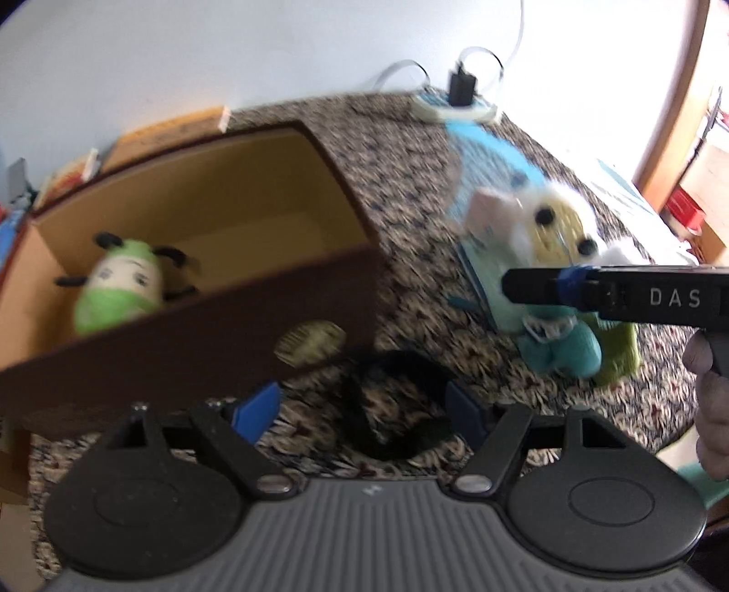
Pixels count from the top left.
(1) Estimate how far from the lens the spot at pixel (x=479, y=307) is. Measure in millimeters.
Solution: About 292 mm.
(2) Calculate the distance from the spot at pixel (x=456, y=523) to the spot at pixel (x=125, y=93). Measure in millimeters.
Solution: About 823 mm.
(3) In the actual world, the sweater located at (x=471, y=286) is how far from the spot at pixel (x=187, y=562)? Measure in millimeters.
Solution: Can't see any sweater.
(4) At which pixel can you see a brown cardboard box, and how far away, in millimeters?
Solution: (x=191, y=337), 160 mm
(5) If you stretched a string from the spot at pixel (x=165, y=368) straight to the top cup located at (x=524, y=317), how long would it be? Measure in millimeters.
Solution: Not in the image.
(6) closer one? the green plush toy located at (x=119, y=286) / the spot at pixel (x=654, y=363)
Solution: The green plush toy located at (x=119, y=286).
